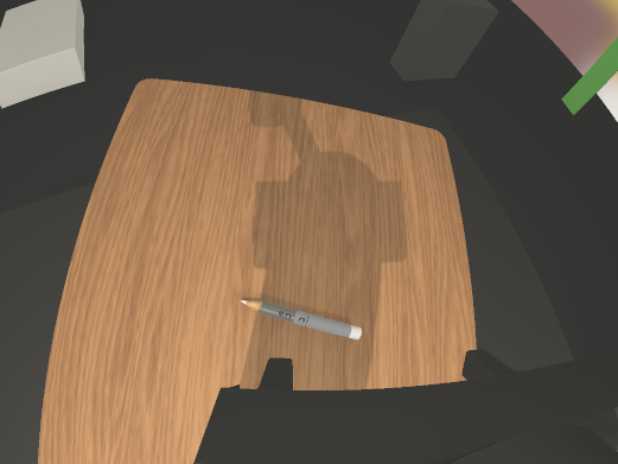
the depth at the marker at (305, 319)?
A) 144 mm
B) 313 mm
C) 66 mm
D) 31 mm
B)
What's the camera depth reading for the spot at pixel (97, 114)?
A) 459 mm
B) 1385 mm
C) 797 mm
B)
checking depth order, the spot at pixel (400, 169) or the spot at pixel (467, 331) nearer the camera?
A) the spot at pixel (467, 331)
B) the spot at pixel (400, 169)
A)
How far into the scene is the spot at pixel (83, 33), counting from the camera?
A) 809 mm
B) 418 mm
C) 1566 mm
C)
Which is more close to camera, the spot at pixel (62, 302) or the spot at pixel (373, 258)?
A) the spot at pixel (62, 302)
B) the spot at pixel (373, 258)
A)
